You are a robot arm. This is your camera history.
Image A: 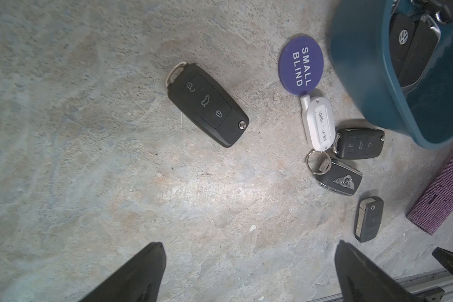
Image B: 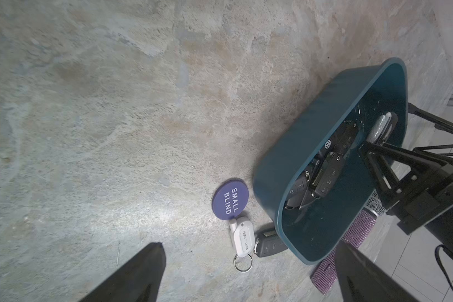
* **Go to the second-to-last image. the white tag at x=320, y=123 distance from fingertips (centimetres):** 13.0
